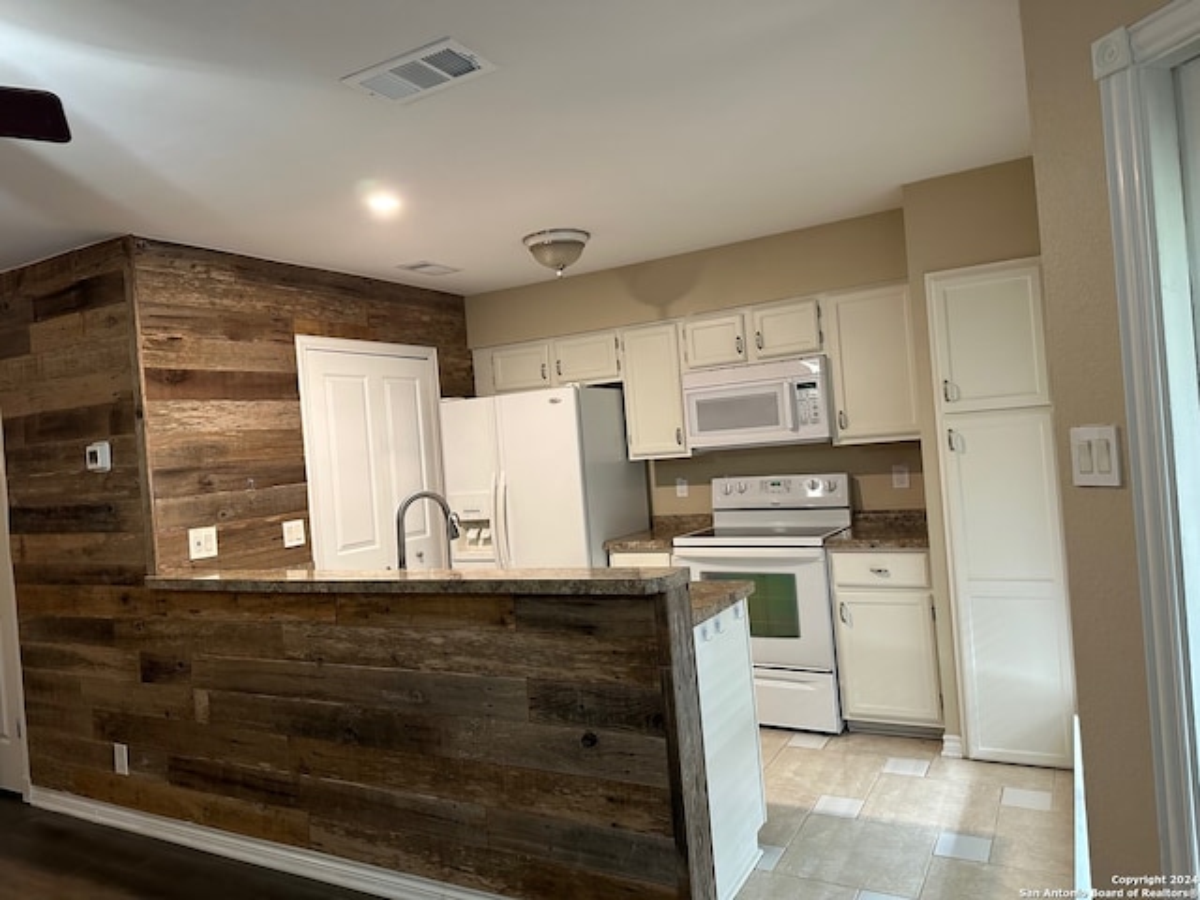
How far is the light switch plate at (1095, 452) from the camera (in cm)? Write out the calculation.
Edge pixels: (1095, 425), (1095, 487)
Physical size: about 11.8 cm
Size in the image = 487 - 425 = 62 px
Focal length: about 830 px
Distance = focal length * physical size / size in the image = 830 * 11.8 / 62 = 158.0 cm
